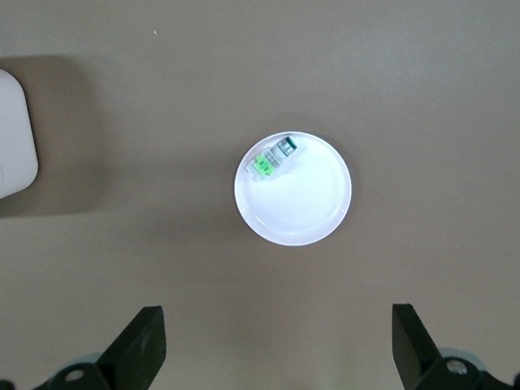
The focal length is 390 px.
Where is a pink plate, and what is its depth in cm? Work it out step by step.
Pixel: (301, 200)
Edge pixels: (234, 189), (351, 189)
Span in pixels = 351 - 234 = 117 px
Physical span ≈ 18.6 cm
Distance from the camera = focal length · physical span / span in pixels = 390 · 18.6 / 117 = 62.0 cm
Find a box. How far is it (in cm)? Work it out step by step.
Pixel: (7, 135)
Edge pixels: (10, 74), (10, 195)
Span in pixels = 195 - 74 = 121 px
Physical span ≈ 18.4 cm
Distance from the camera = focal length · physical span / span in pixels = 390 · 18.4 / 121 = 59.3 cm
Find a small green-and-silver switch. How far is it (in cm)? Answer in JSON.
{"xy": [266, 163], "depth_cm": 59.0}
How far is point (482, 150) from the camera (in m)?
0.604
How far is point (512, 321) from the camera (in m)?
0.655
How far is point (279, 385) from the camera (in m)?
0.693
